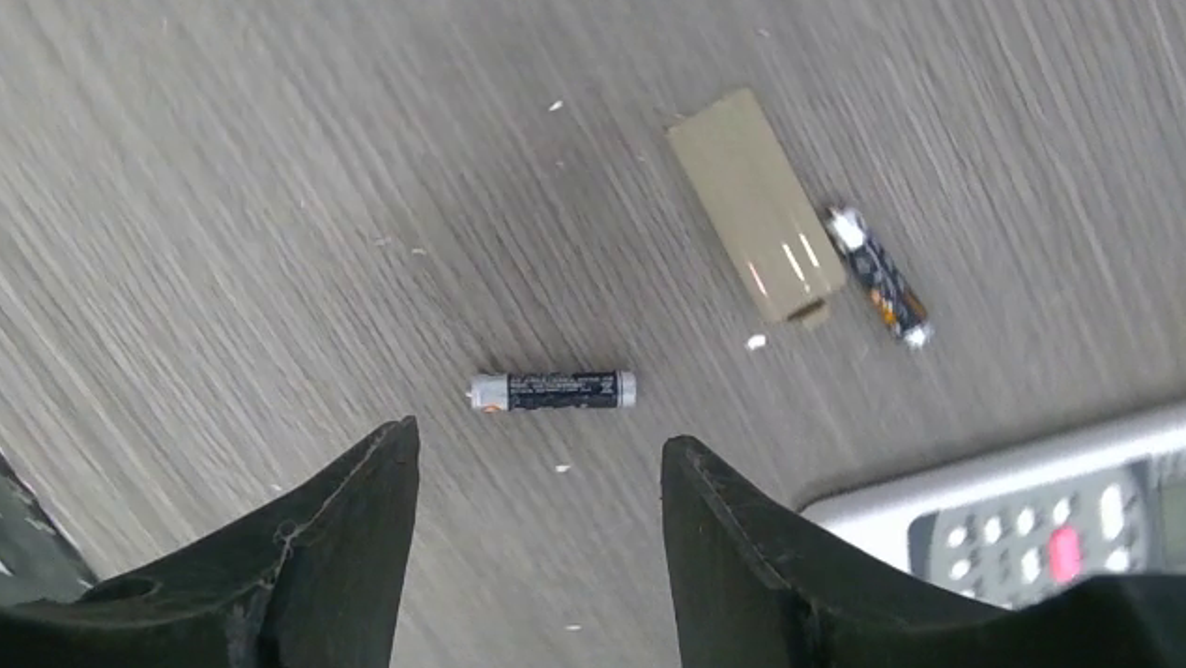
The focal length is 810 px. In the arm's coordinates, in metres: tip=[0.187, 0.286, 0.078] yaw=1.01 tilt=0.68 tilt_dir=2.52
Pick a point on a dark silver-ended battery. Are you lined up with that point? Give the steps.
Dark silver-ended battery: pixel (562, 388)
Going straight down, the gripper lands at: (529, 369)
Gap right in the image: about 0.008 m
Gap up in the image: about -0.004 m
Image right, in the arm's axes = (cos(yaw), sin(yaw)) = (cos(1.01), sin(1.01)) = (0.532, 0.847)
Image up, in the arm's axes = (-sin(yaw), cos(yaw)) = (-0.847, 0.532)
Move = gap right * image right + gap up * image up = 0.008 * (0.532, 0.847) + (-0.004) * (-0.847, 0.532) = (0.008, 0.005) m
Goal = tip + move = (0.187, 0.286) + (0.008, 0.005) = (0.195, 0.291) m
Distance to move = sqrt(0.008^2 + 0.005^2) = 0.009 m
Lined up (within 0.02 m)? 0.009 < 0.02, so yes
